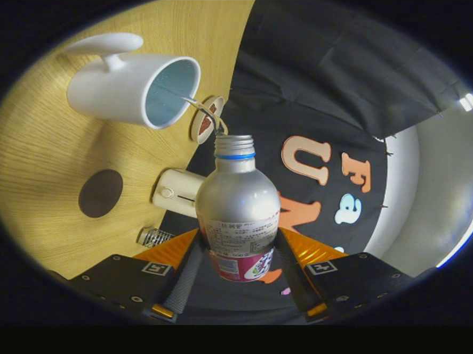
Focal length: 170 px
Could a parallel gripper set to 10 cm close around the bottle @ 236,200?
Yes
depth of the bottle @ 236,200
Around 10.4 cm.
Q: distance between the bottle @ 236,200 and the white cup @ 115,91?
Just about 12.5 cm.
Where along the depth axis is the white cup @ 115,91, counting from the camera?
Depth: 9.3 cm.
